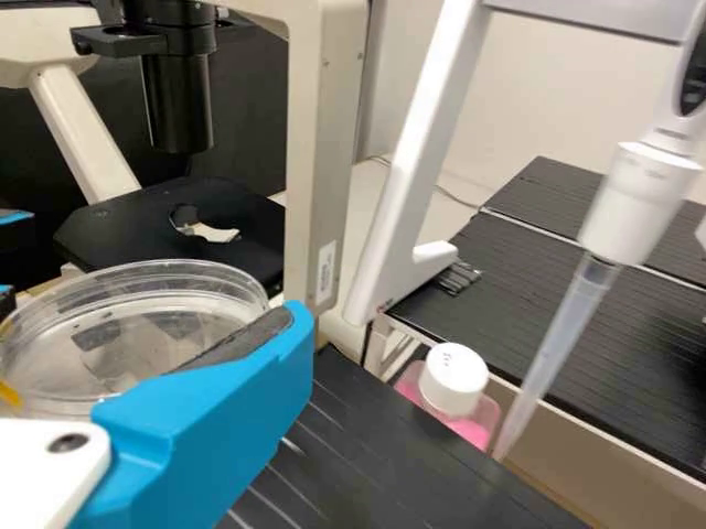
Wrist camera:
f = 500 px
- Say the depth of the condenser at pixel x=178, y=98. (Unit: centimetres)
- ~35.6 centimetres
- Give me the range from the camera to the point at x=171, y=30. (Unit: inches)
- ~12.9 inches
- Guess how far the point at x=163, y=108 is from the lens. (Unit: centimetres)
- ~36.0 centimetres
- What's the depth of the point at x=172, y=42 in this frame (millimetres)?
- ~331 millimetres
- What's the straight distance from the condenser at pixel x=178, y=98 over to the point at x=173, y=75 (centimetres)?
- ~1.6 centimetres
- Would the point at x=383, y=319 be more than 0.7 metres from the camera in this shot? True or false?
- false
